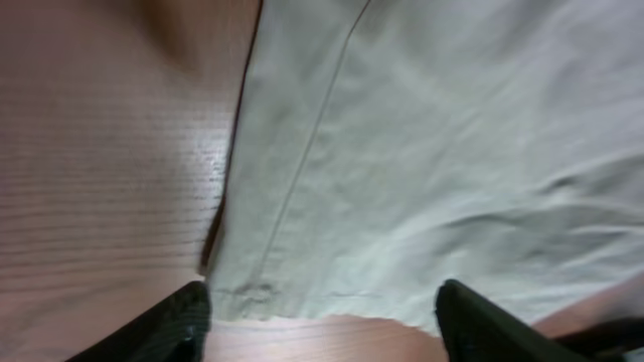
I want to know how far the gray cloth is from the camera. Roughly 18 centimetres.
